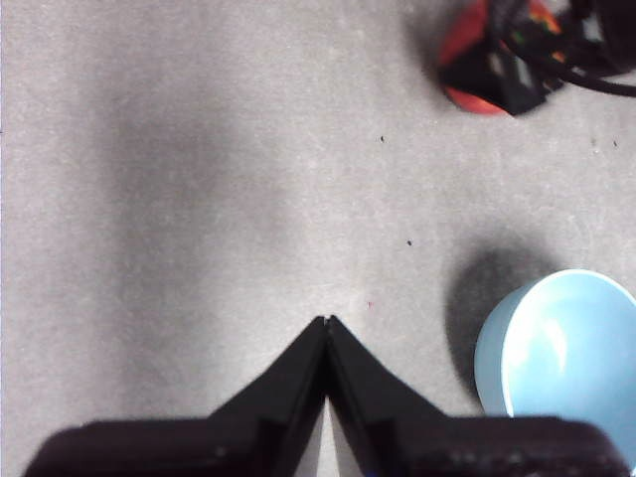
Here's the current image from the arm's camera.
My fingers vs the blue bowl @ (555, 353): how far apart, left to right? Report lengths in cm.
16.1 centimetres to the right
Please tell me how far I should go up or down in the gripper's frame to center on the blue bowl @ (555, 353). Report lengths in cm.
11.7 centimetres down
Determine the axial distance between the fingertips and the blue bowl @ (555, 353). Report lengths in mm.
167 millimetres
